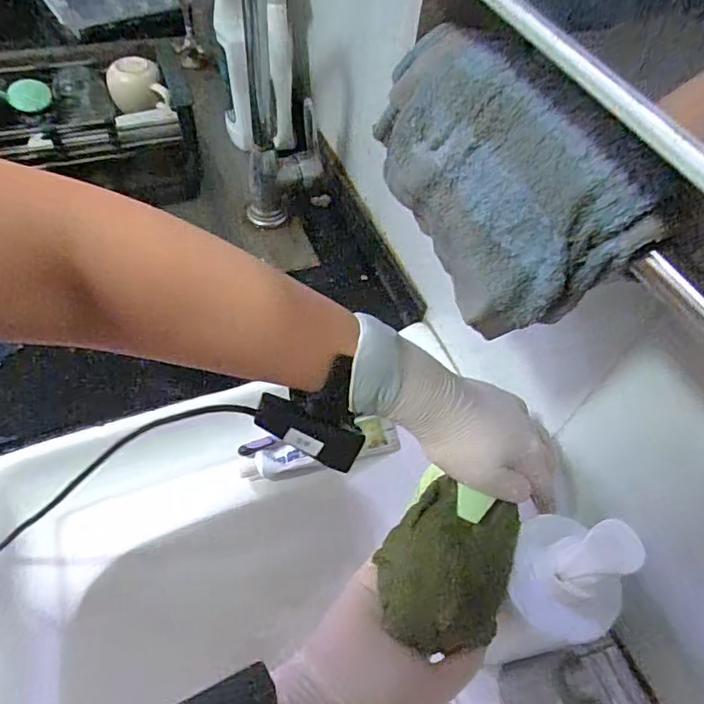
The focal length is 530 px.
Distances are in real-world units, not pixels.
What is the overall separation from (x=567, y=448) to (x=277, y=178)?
48.3 centimetres

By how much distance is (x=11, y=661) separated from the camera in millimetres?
443

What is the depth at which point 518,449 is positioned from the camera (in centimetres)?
33.9

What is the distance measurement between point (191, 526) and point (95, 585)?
94 millimetres

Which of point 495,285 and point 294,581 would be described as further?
point 294,581

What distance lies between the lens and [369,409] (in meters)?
0.308

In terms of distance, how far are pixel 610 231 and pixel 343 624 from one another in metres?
0.273

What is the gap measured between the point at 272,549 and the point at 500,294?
37.5cm

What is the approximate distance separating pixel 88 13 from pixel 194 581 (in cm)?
95.4

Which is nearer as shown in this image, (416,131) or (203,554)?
(416,131)

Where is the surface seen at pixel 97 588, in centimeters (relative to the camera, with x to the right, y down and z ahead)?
(-23.1, 21.5, 48.2)

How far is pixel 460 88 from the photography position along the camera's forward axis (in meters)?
0.272

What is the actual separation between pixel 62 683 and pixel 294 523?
232mm

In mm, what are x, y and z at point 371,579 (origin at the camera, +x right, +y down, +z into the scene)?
(13, 151, 352)

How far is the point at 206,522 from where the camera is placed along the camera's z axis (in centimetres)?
52.1

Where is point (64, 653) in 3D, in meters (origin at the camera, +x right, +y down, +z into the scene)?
(-0.249, 0.260, 0.458)

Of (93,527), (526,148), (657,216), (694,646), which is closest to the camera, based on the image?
(657,216)

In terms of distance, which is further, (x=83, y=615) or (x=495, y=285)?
(x=83, y=615)

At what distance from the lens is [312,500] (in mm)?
540

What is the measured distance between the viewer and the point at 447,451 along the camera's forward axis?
0.329 meters

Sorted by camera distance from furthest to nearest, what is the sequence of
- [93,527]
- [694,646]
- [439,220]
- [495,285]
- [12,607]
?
[93,527] > [12,607] > [694,646] > [439,220] > [495,285]

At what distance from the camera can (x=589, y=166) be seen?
0.217 m

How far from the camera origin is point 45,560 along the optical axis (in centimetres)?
48.1
